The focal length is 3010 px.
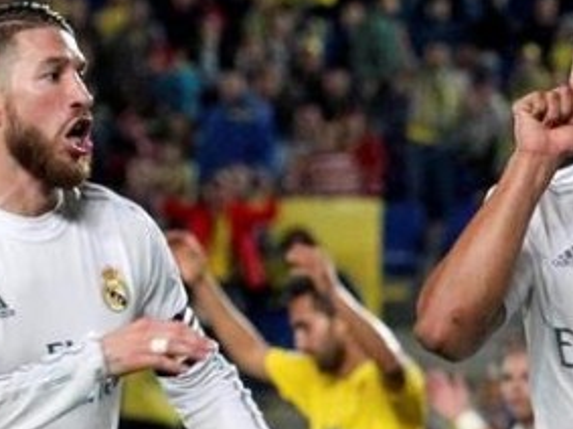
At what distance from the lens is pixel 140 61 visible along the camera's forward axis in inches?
854

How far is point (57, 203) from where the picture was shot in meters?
7.07

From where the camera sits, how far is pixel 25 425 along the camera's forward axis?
6378 millimetres

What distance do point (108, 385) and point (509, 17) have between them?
15.9 m

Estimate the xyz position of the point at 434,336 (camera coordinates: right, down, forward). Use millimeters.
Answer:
(309, 256, 6302)

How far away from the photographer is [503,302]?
6441mm

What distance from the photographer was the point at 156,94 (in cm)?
2170

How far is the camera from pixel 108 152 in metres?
20.7

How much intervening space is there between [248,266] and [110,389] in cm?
1220

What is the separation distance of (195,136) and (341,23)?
2.10 m

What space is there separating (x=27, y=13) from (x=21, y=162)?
0.36m

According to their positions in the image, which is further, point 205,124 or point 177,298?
point 205,124

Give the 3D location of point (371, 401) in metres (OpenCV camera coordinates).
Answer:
(0.34, 0.74, 11.90)

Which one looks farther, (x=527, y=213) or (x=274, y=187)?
(x=274, y=187)

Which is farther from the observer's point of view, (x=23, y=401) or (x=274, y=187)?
(x=274, y=187)

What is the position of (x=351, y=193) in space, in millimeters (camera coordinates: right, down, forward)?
(433, -142, 20161)

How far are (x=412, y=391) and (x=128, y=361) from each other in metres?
5.64

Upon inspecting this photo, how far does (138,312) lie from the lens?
23.1 feet

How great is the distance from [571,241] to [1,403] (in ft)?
4.19

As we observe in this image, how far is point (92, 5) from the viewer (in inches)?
904

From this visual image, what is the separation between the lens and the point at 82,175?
22.8 feet
